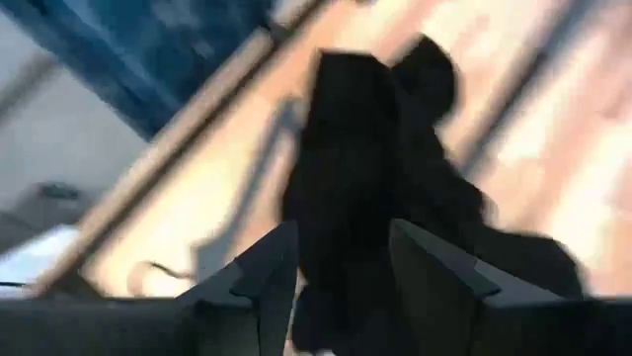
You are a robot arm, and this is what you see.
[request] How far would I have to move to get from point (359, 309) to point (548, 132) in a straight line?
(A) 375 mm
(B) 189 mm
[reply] (A) 375 mm
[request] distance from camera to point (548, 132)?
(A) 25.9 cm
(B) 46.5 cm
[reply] (B) 46.5 cm
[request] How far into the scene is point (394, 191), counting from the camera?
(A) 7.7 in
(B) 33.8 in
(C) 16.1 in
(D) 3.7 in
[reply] (C) 16.1 in
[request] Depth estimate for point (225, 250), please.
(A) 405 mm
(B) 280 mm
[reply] (A) 405 mm
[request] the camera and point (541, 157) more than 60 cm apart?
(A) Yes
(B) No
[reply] (B) No
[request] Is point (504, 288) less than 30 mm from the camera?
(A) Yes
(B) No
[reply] (B) No
